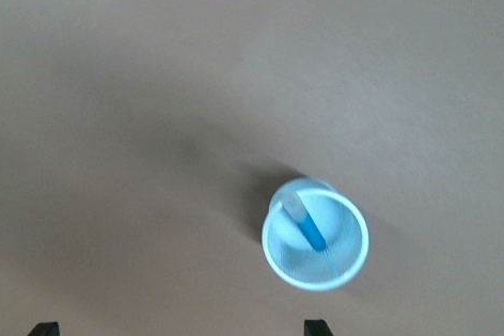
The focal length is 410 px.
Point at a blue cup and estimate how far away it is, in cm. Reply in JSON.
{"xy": [331, 225], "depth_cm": 43.8}
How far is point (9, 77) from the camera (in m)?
0.486
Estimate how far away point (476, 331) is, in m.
0.437
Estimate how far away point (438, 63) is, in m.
0.403
